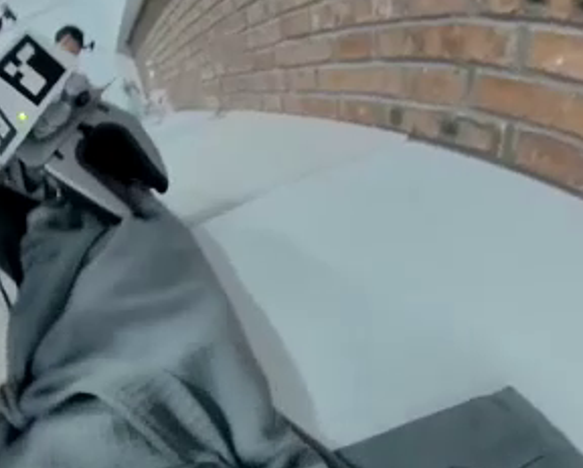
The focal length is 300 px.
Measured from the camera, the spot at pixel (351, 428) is 13 cm away.
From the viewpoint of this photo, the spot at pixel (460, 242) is 24 cm away.
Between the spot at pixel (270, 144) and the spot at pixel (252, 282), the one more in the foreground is the spot at pixel (252, 282).
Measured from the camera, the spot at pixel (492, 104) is 35 cm away.
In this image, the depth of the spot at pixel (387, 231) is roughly 27 cm.
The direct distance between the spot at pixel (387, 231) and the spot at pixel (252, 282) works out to 13 cm.
